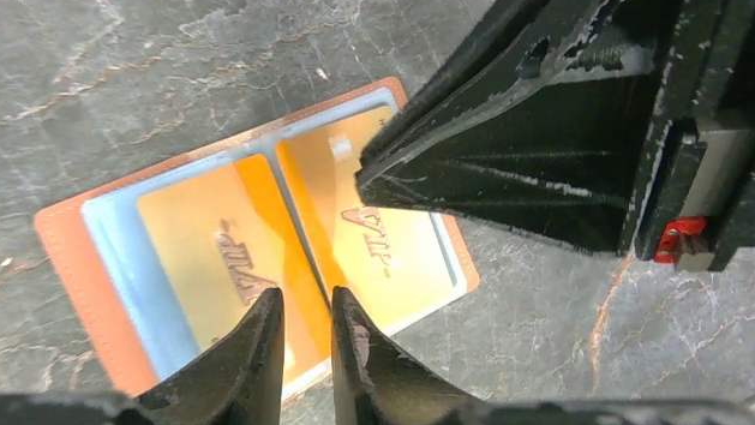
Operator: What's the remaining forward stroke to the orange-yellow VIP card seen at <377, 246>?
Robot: Roughly 5.1cm
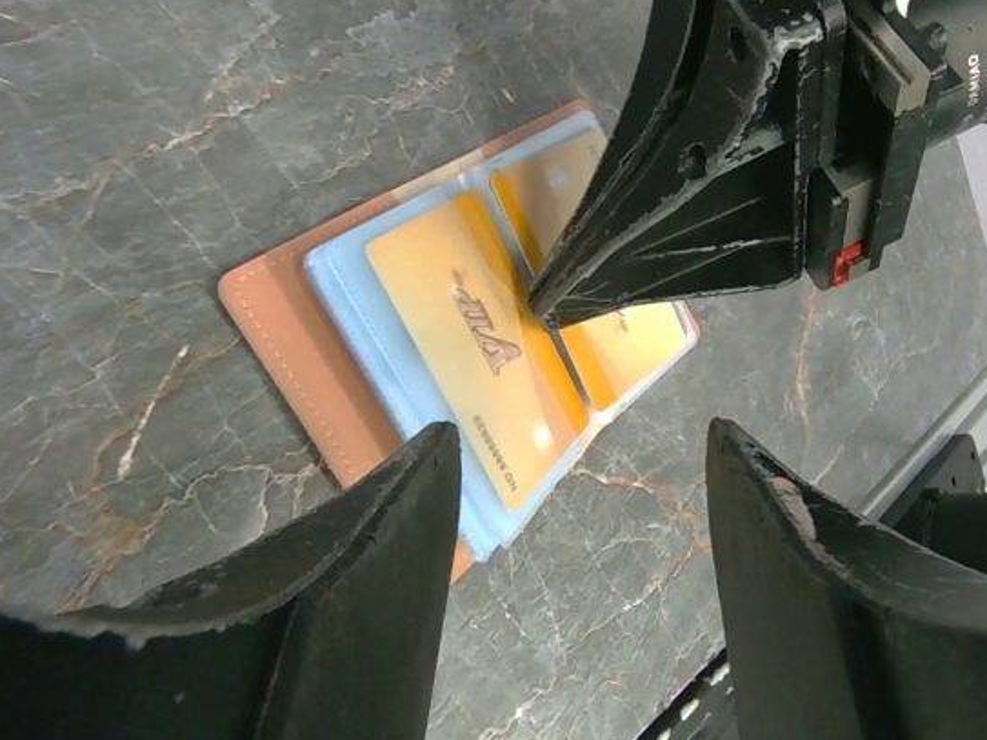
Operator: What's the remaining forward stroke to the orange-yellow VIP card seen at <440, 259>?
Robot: Roughly 8.1cm
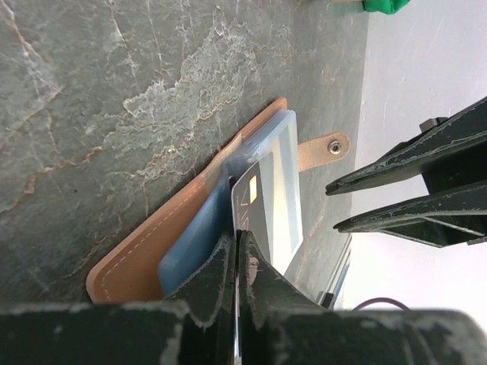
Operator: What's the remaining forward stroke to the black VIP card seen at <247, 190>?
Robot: Roughly 1.7cm
